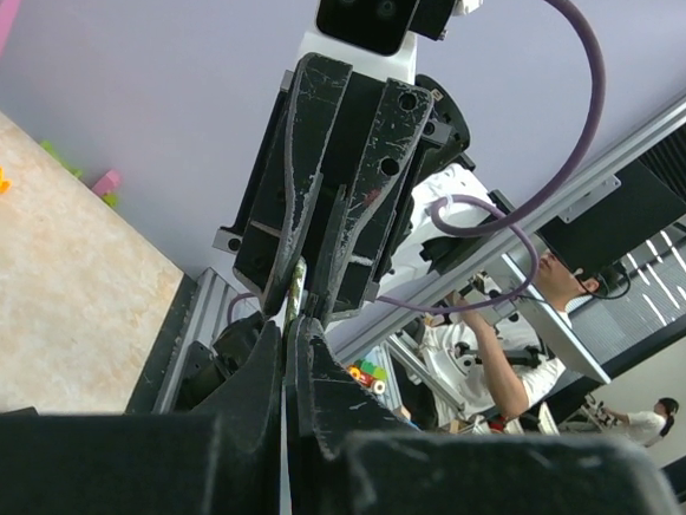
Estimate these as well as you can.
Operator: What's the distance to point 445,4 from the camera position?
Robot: 227 millimeters
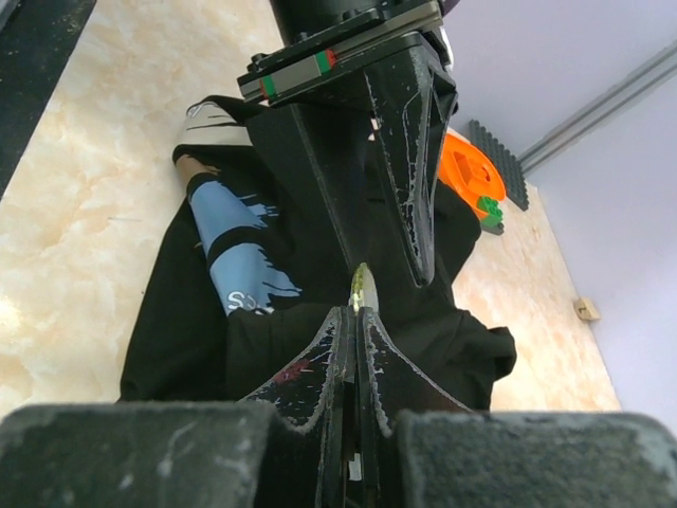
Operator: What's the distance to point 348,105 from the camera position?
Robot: 204 millimeters
